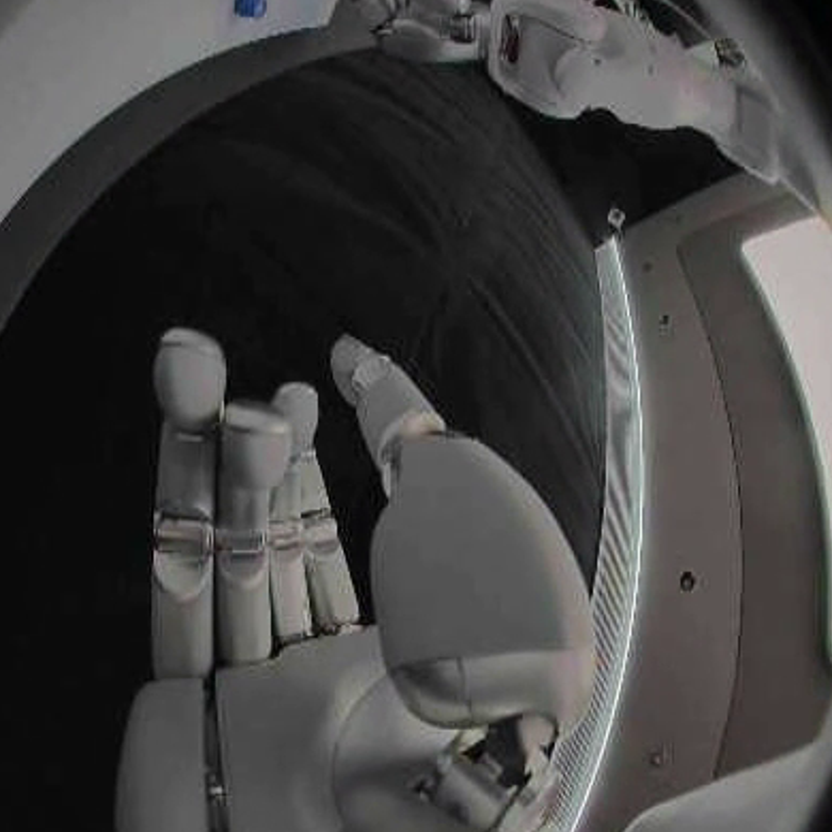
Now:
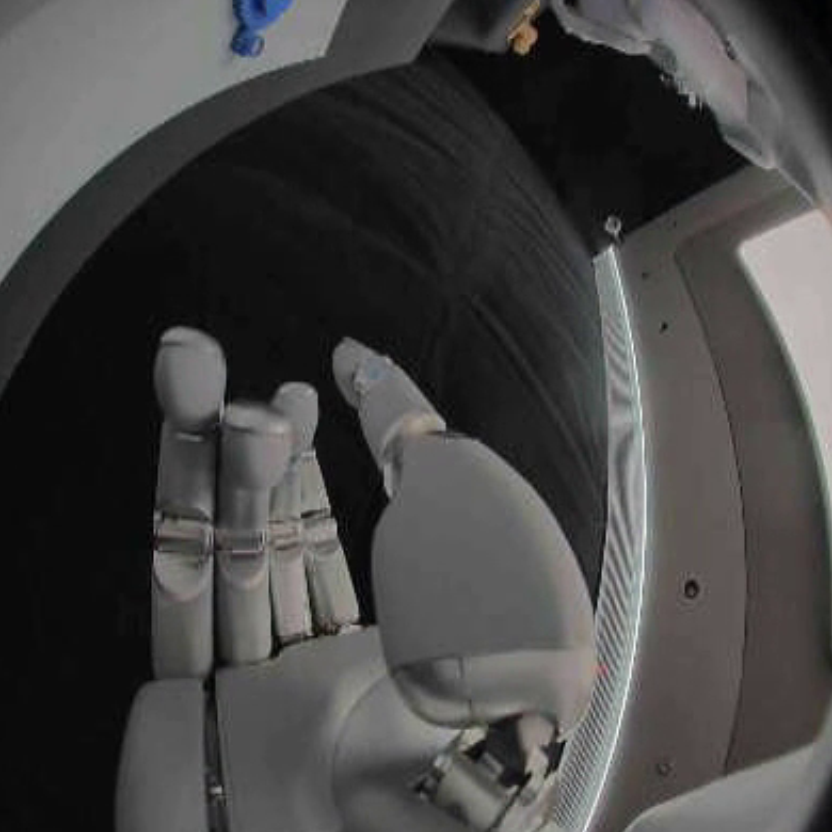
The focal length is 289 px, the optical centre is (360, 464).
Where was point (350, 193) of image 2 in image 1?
[350, 170]
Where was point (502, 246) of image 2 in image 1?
[503, 231]
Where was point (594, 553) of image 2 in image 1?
[591, 544]
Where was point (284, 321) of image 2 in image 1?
[281, 296]
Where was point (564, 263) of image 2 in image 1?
[565, 251]
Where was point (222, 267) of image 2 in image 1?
[218, 241]
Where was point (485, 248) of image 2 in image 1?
[486, 232]
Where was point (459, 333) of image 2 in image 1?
[459, 315]
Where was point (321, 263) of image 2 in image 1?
[319, 239]
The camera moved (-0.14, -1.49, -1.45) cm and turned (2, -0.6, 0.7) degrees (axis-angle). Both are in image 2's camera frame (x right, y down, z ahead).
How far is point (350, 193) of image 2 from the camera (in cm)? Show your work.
Match in image 1: (350, 170)
Lens distortion: too large to triangulate
Depth by eye ≈ 73.0 cm
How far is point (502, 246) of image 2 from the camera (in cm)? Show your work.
Match in image 1: (503, 231)
Lens distortion: too large to triangulate
Depth by eye ≈ 107.0 cm
